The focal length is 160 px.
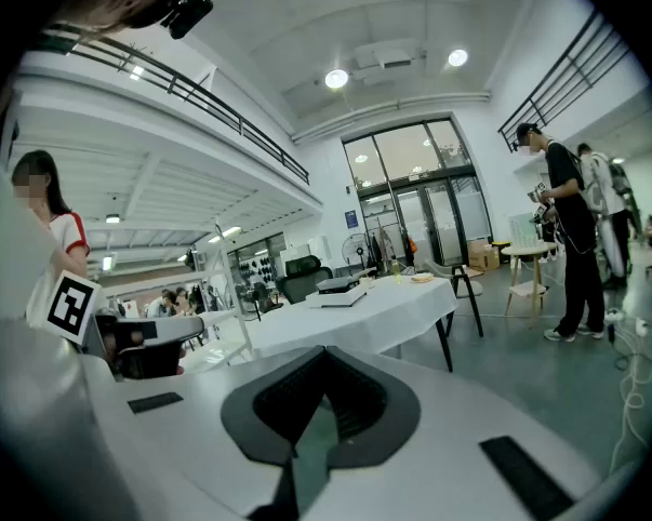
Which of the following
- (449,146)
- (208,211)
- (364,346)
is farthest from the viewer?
(449,146)

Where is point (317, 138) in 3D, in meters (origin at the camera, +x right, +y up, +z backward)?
(-0.274, 3.798, -4.448)

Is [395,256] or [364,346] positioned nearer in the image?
[364,346]

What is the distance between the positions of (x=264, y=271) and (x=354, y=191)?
12.507 feet

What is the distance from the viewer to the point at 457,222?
3639mm

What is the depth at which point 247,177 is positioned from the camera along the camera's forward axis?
204.6cm

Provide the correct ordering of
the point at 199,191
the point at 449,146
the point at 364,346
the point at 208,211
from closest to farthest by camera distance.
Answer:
the point at 364,346
the point at 199,191
the point at 208,211
the point at 449,146

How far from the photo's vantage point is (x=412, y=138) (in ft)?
12.70

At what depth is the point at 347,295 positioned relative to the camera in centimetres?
85.7

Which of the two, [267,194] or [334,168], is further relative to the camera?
[334,168]

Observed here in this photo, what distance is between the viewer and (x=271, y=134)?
10.568 feet

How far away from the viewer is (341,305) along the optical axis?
0.89 metres

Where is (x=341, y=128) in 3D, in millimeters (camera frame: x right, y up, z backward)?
(421, 3770, -3930)

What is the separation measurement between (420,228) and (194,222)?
18.438 ft

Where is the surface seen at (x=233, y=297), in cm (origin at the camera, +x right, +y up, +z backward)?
(-92.4, -36.6, -147.5)

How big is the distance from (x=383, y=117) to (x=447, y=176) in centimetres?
246.0

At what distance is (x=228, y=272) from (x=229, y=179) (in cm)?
153.0

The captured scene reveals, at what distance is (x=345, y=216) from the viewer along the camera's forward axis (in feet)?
14.14

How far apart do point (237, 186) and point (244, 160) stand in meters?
0.84

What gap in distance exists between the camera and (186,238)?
4.590 feet

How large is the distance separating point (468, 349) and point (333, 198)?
4.32 m

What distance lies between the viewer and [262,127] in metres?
2.87

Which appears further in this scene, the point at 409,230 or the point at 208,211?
the point at 409,230
